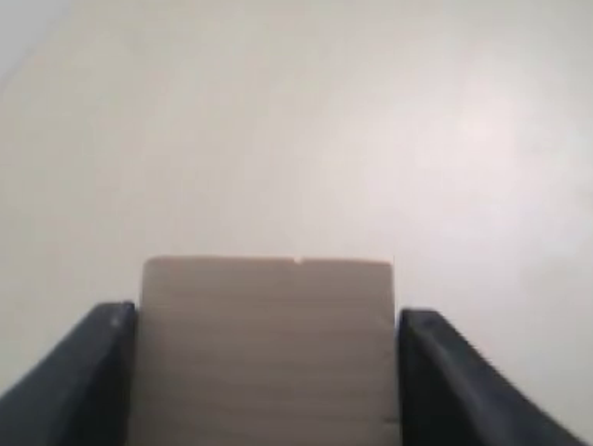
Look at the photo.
For the spot at (x=28, y=143) and the spot at (x=99, y=37), whose distance to the camera is larger? Format: JSON
=> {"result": "spot at (x=99, y=37)"}
Tell me if the spot at (x=20, y=229) is farther away than the spot at (x=567, y=59). Format: JSON
=> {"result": false}
Estimate depth: the spot at (x=73, y=61). [millimetres] Format: JSON
=> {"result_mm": 711}
How far back from the lens is the spot at (x=378, y=104) (millimetres)? Format: JSON
=> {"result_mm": 634}
Say the depth of the spot at (x=479, y=256). [millimetres] Format: JSON
=> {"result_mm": 514}
distance from the spot at (x=378, y=104) to the spot at (x=20, y=229) (millimetres)? Format: JSON
=> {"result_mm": 301}
